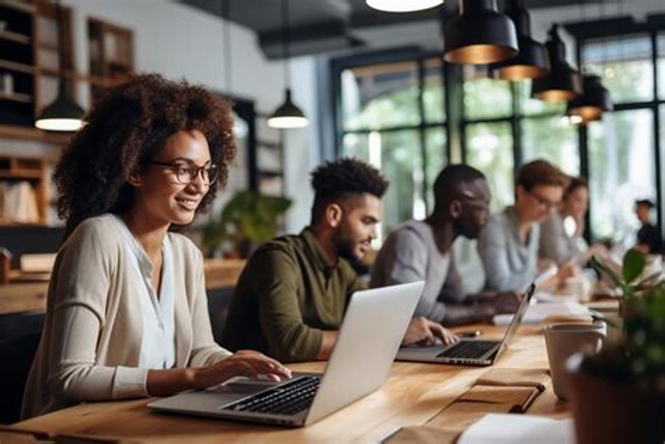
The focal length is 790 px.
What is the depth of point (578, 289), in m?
3.299
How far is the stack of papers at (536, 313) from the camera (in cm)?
261.7
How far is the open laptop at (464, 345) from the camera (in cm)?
190.5
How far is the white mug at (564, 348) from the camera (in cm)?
139.6
